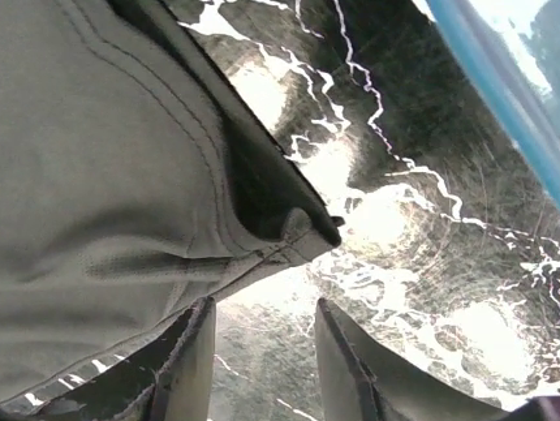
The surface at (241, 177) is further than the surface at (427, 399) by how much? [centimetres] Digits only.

8.7

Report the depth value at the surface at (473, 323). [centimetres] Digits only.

17.9

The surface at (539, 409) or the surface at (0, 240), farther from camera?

surface at (0, 240)

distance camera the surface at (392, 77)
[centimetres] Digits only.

13.7

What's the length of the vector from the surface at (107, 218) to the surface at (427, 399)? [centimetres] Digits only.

13.8

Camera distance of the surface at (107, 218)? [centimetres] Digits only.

18.3

